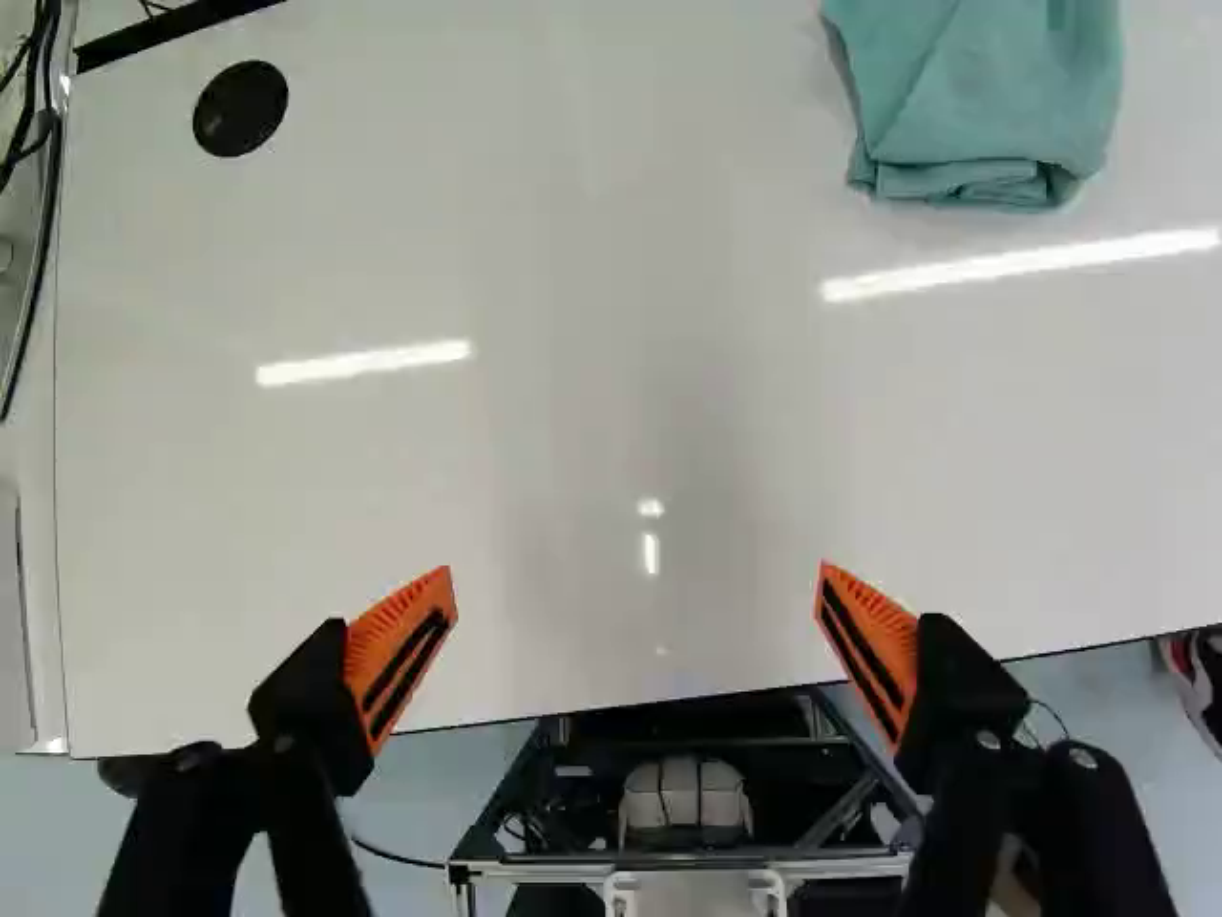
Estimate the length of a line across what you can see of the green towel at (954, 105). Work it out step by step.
Physical size ≈ 15.1 cm
Opposite edges: (852, 105), (1117, 105)
Size in pixels = 1117 − 852 = 265 px
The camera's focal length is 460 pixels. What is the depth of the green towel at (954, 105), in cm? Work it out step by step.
Depth = focal length × physical size ÷ size in pixels = 460 × 15.1 ÷ 265 = 26.2 cm
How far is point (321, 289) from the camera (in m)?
0.343
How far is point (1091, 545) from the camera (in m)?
0.274
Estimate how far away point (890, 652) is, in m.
0.127
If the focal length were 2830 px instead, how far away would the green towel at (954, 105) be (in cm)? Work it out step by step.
Depth = focal length × physical size ÷ size in pixels = 2830 × 15.1 ÷ 265 = 161.3 cm
